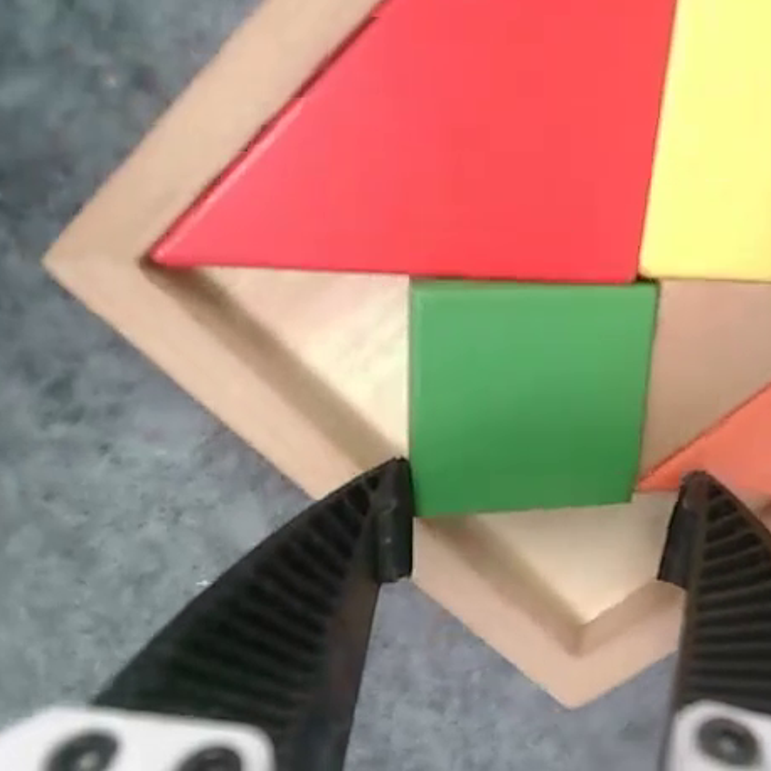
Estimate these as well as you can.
Taking the square wooden tray at [179, 325] as reference, does the red triangle at [480, 130] lie to the right or left of it in the picture?
a) right
b) left
-> a
Horizontally in the photo, is the path from the green square at [532, 394] to the square wooden tray at [179, 325] to the right or to the left?
a) right
b) left
-> b
To head to the square wooden tray at [179, 325], should the red triangle at [480, 130] move down or up in the image?
a) up
b) down
-> b
Is the green square at [532, 394] less broad than 2 in?
a) Yes
b) No
-> a
Within the camera frame, is the red triangle at [480, 130] situated up or down from the green square at [532, 394]?
a) up
b) down
-> a
